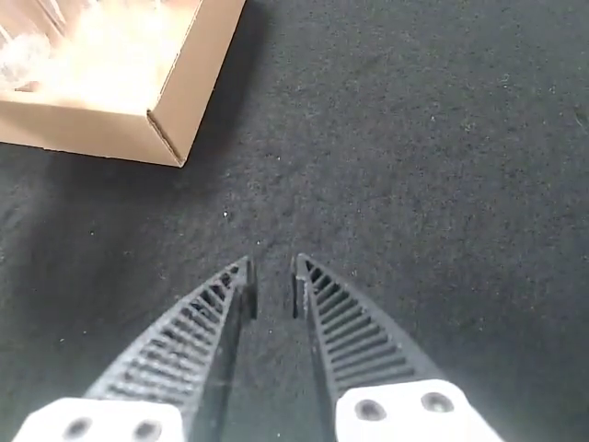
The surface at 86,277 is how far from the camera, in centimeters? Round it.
The surface at 86,277 sits about 23 cm away.

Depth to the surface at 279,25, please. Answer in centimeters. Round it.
Around 30 cm.

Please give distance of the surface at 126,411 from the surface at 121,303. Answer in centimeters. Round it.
The distance is about 15 cm.

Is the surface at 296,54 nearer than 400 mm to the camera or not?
Yes.

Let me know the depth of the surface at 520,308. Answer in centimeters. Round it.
Roughly 20 cm.

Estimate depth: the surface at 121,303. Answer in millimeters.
I'd estimate 223 mm.

